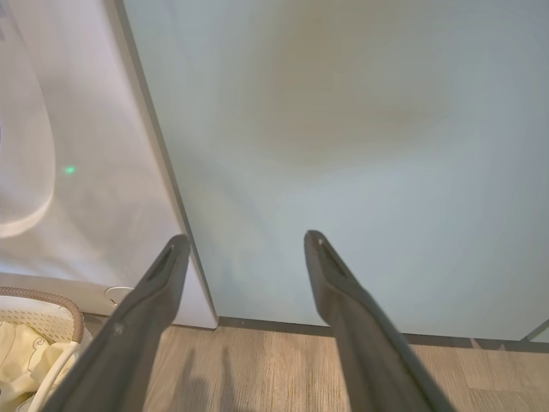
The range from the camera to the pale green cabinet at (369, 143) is 20.0 cm.
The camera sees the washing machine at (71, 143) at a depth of 20.9 cm.
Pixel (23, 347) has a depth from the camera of 38.0 cm.
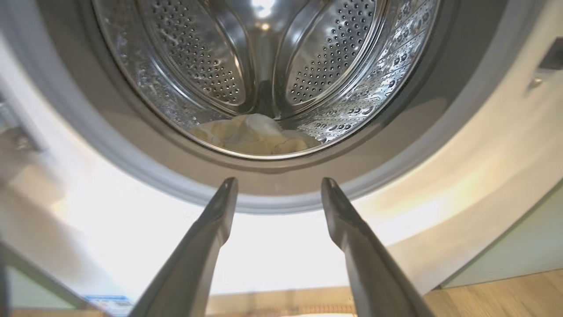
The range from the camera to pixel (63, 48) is 13.1 cm.
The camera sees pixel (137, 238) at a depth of 24.0 cm.
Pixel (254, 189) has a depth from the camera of 23.5 cm.
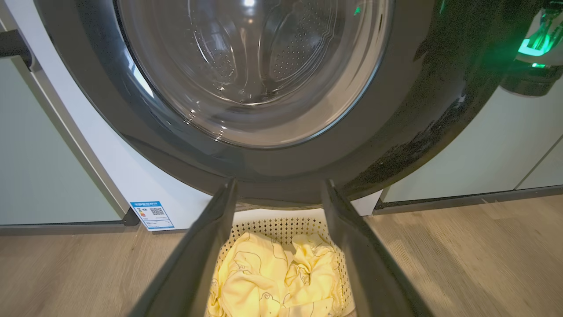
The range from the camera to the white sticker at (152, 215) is 51.1 cm.
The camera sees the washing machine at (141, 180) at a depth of 43.1 cm.
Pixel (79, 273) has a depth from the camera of 50.5 cm.
